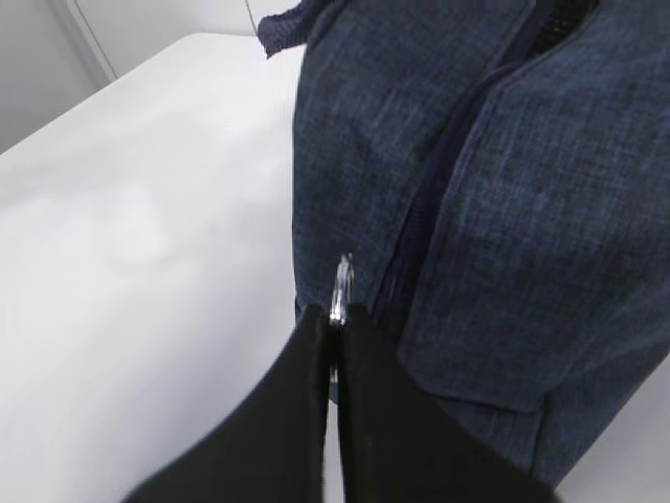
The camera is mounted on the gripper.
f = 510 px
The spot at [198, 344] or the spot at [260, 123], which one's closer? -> spot at [198, 344]
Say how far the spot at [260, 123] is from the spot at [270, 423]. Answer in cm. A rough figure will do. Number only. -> 50
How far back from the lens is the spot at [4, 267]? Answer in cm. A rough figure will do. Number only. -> 47
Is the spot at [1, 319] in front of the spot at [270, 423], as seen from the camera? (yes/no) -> no
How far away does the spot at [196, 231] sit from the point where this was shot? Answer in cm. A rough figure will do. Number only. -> 43
